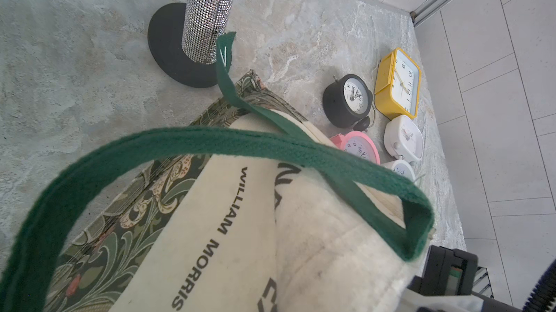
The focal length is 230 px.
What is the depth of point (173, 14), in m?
0.324
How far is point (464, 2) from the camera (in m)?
0.614
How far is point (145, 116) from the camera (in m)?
0.295
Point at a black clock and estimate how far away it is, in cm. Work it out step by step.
Pixel: (347, 96)
Opposite edges: (323, 97), (371, 104)
Apparent size = sqrt((371 - 323)**2 + (104 - 97)**2) = 49 px
Actual size ~ 10.0 cm
Depth = focal length * actual size / apparent size = 230 * 10.0 / 49 = 46.9 cm
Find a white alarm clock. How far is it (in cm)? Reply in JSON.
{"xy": [403, 138], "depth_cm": 51.2}
